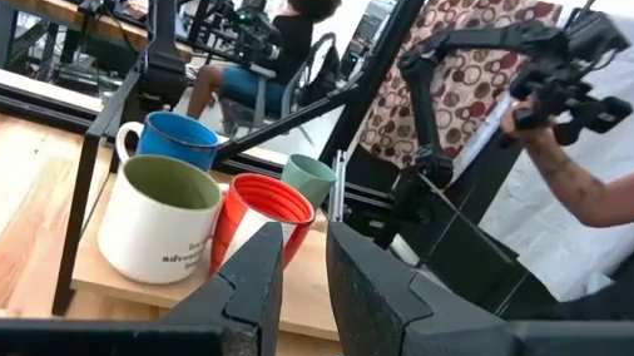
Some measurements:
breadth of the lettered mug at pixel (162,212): 9 cm
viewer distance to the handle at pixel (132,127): 48 cm
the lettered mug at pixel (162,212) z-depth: 34 cm
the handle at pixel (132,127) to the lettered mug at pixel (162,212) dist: 18 cm
